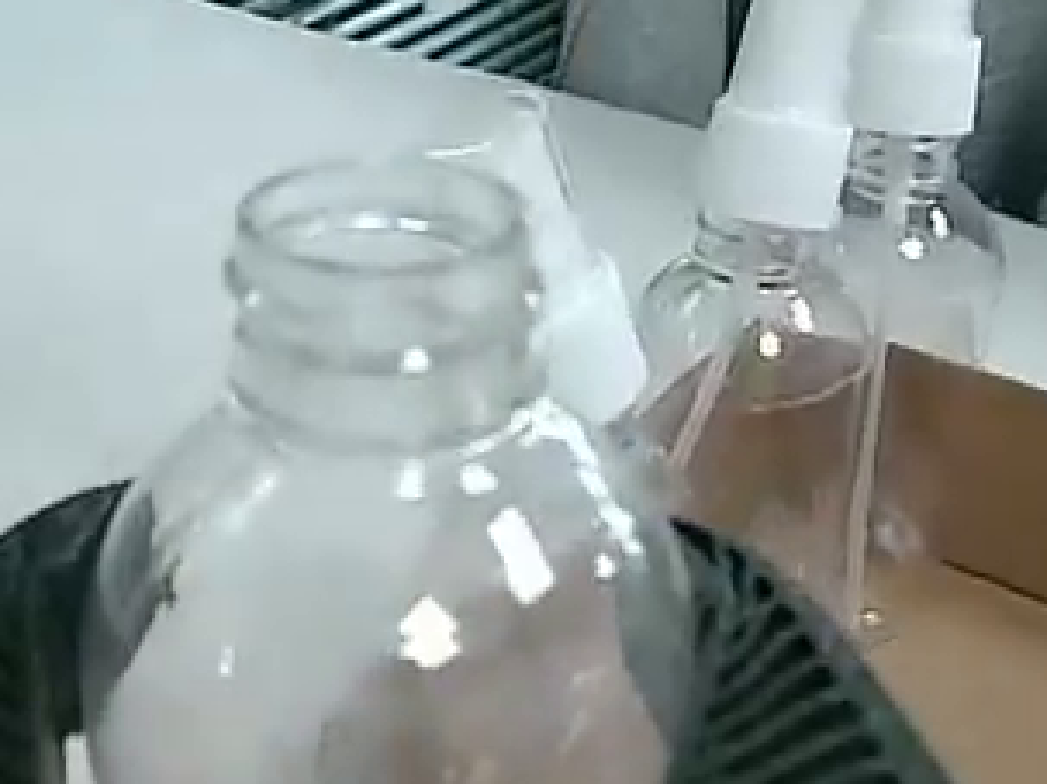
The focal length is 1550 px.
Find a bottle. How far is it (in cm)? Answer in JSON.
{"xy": [755, 329], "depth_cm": 24.9}
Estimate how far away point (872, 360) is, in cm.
26.4
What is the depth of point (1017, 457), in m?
0.314
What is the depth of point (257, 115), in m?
0.573
